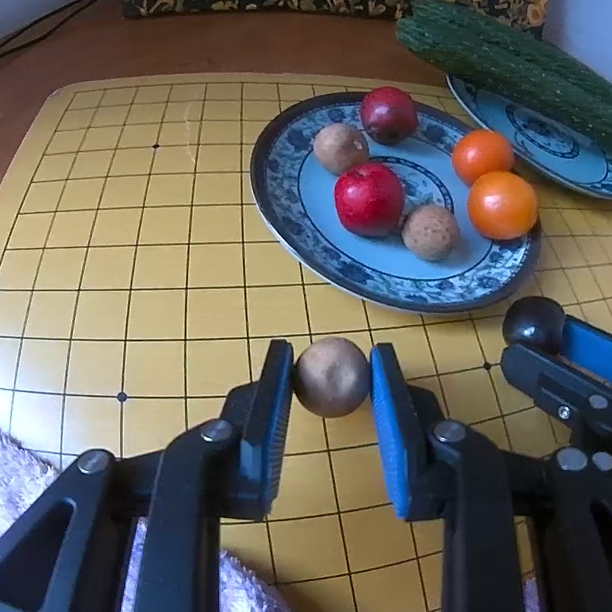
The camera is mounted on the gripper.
**how wide the bright red fruit located at <367, 195> is? (Unit: m) Use a full sentence.**
The width across the bright red fruit located at <367, 195> works out to 0.029 m.

